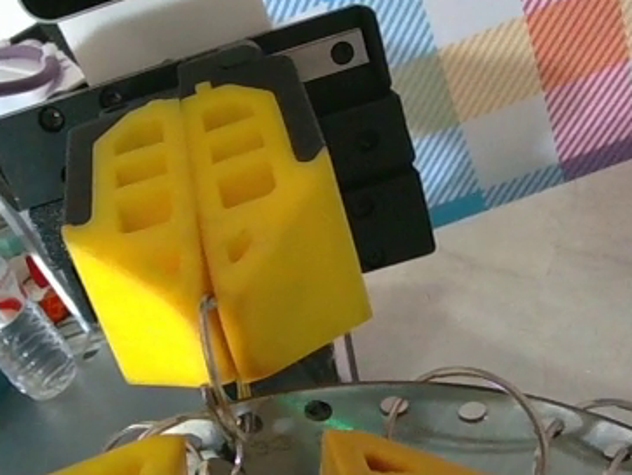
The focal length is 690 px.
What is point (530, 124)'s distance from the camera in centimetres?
74.4

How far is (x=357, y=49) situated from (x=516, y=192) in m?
0.65

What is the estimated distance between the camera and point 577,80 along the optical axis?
28.40 inches

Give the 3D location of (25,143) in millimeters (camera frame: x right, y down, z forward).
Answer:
(-72, -23, 162)

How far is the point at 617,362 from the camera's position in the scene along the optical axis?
52.3 centimetres

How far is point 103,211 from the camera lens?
120mm

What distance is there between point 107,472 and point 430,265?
24.64 inches

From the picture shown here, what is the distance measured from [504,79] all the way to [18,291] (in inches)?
21.43

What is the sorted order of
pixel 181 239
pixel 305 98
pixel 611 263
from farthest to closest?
1. pixel 611 263
2. pixel 305 98
3. pixel 181 239

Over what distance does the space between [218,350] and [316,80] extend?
0.09m

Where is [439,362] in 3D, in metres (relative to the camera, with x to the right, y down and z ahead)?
(0.101, 0.103, 0.584)

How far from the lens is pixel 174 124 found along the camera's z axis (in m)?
0.14

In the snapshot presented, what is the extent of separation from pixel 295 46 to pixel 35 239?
654mm

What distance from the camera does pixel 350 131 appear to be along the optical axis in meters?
0.18

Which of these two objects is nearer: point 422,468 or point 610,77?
point 422,468

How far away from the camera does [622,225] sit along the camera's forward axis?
637mm

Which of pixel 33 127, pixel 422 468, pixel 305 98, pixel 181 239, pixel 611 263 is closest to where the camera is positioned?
pixel 422 468

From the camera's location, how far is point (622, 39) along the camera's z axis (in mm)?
702

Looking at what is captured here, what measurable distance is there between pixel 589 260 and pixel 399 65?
256mm

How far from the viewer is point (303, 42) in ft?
0.56

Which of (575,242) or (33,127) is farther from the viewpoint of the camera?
(575,242)

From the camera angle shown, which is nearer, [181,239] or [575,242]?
[181,239]

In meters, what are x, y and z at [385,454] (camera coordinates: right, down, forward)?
(0.008, 0.026, 0.084)
